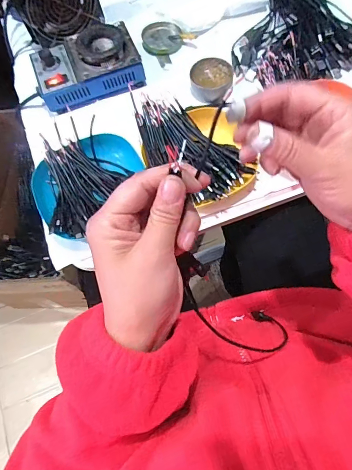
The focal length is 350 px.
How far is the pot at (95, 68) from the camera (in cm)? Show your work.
Edges: (37, 87), (138, 53)
True size ≈ 15.9 cm
Apparent size = √((138 − 37)² + (87 − 53)²) = 107 px
Distance from the camera = focal length × true size / apparent size = 350 × 15.9 / 107 = 52.0 cm
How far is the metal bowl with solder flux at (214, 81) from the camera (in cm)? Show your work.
Edges: (211, 57), (211, 105)
True size ≈ 7.1 cm
Apparent size = 105 − 57 = 48 px
Distance from the camera = focal length × true size / apparent size = 350 × 7.1 / 48 = 51.8 cm
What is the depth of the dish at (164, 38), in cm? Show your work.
Edges: (141, 39), (182, 39)
True size ≈ 6.7 cm
Apparent size = 182 − 141 = 41 px
Distance from the camera = focal length × true size / apparent size = 350 × 6.7 / 41 = 57.2 cm
